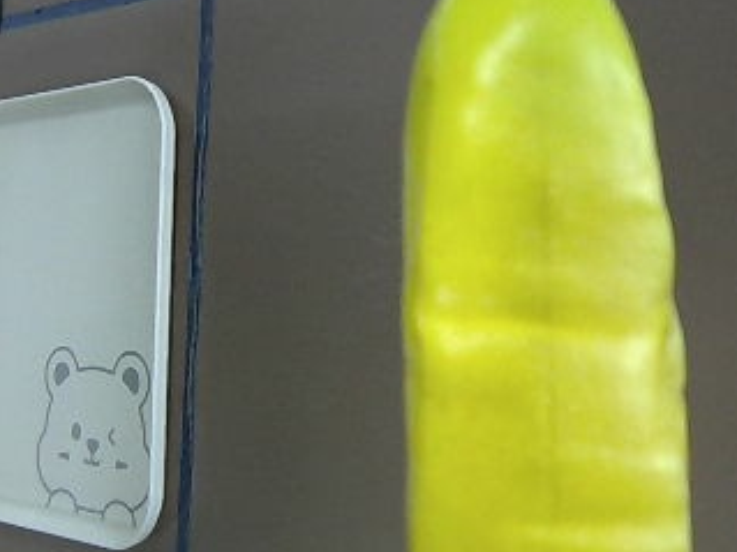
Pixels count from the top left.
The point at (192, 84) appears at a camera distance of 60 centimetres.
The point at (532, 26) and the point at (93, 139) sit about 57 centimetres from each other.
The point at (578, 303) is at a depth of 11 centimetres.
